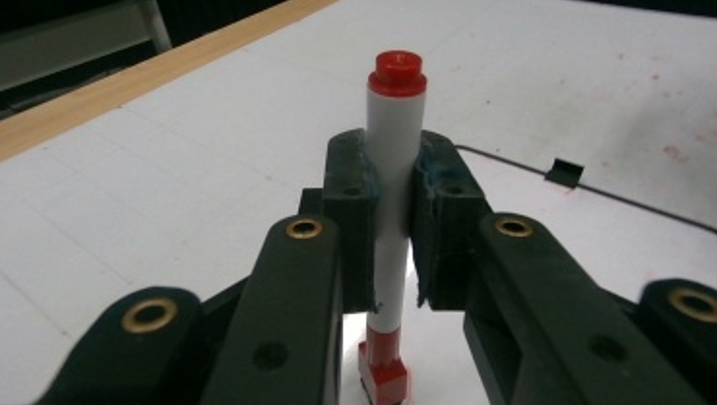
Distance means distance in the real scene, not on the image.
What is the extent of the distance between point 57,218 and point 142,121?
95 mm

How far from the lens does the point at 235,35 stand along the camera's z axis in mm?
445

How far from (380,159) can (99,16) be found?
1701 mm

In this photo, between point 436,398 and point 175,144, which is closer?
point 436,398

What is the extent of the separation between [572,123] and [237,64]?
0.267 meters

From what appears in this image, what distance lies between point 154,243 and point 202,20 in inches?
70.89

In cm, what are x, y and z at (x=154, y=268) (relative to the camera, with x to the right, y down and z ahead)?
(-9.6, 3.1, 19.8)

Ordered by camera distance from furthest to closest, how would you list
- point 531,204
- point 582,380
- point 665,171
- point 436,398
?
point 665,171
point 531,204
point 436,398
point 582,380

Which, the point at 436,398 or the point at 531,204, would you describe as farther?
the point at 531,204

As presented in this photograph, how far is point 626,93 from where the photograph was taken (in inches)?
11.88

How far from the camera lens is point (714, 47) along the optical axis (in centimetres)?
35.4

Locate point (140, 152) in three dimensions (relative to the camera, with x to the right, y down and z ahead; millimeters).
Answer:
(-138, -32, 267)

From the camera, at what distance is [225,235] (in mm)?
213

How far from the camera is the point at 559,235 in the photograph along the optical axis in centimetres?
20.0

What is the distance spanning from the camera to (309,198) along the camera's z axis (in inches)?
3.83

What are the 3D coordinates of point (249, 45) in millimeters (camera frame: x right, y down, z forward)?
(-101, -145, 386)

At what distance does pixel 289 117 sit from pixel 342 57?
0.102 m

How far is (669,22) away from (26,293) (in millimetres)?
539

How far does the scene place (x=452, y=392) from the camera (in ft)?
0.487

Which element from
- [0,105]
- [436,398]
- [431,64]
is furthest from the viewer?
[0,105]

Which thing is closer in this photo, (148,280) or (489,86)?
(148,280)

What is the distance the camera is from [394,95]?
8.7 centimetres

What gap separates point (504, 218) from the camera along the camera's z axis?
8.0 cm
